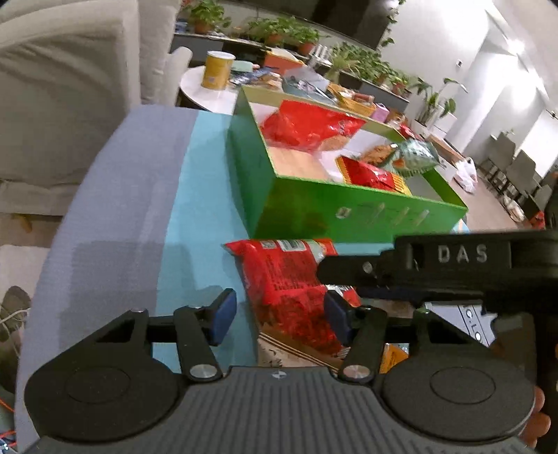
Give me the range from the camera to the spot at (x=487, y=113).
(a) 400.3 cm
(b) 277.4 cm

(b) 277.4 cm

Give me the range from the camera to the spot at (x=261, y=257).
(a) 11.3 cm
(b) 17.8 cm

(b) 17.8 cm

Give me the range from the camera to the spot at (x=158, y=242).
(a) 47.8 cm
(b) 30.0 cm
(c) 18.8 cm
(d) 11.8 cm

(c) 18.8 cm

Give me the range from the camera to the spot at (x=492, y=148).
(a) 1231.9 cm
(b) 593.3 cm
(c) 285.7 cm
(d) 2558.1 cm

(c) 285.7 cm

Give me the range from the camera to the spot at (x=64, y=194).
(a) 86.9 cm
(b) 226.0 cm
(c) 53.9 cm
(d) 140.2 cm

(c) 53.9 cm

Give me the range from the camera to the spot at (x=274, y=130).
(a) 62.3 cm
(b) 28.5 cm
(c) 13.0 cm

(b) 28.5 cm

